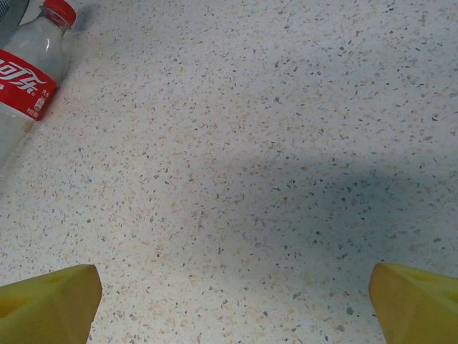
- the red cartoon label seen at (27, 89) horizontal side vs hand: left
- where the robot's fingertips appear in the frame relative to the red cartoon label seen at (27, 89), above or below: below
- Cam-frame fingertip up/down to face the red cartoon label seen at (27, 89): up
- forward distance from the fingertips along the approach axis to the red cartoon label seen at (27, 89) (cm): 20.9
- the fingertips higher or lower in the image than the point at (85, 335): higher
